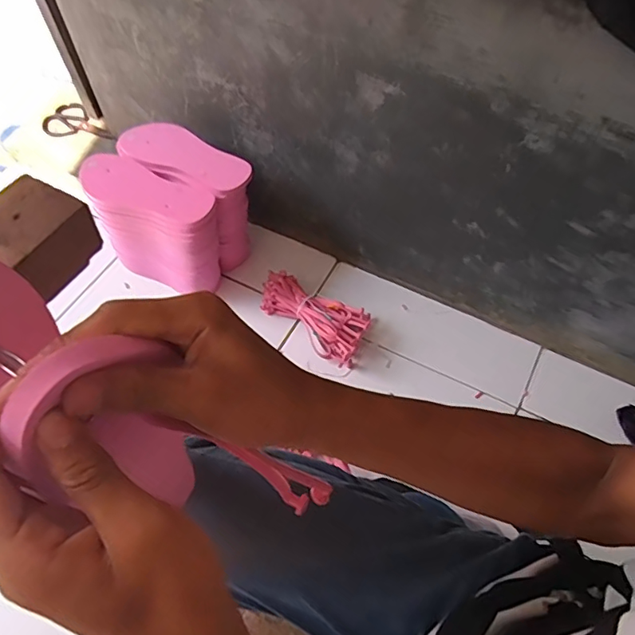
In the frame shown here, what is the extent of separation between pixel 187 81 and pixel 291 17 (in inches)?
10.10

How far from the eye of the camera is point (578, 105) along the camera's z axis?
54.4 centimetres

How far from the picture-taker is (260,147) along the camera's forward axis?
0.869 meters

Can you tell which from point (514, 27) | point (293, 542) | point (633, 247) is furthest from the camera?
point (633, 247)

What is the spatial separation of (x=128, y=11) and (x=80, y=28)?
0.150 metres

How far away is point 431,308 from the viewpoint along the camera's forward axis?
908 millimetres

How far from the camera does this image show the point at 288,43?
690 millimetres

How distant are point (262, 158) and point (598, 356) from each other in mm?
642

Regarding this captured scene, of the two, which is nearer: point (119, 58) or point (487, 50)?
point (487, 50)

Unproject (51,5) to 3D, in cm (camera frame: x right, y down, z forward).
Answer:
(-46.0, -54.0, 88.5)

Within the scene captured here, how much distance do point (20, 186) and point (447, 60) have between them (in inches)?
19.07

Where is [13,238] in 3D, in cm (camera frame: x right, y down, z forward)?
(-17.4, -4.5, 29.3)

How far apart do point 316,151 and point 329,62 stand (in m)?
0.154

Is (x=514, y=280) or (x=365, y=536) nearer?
(x=365, y=536)

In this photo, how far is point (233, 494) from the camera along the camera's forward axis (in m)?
0.408

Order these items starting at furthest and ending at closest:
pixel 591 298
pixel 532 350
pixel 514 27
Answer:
pixel 532 350 → pixel 591 298 → pixel 514 27

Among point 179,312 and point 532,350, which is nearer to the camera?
point 179,312

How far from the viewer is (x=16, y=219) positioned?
300 mm

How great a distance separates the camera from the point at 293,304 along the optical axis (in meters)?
0.886

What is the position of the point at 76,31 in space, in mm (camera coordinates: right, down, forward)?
(-418, -497, 889)

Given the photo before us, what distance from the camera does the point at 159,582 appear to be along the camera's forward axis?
198mm

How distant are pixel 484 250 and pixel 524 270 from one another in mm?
64

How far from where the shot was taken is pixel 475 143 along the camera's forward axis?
648mm
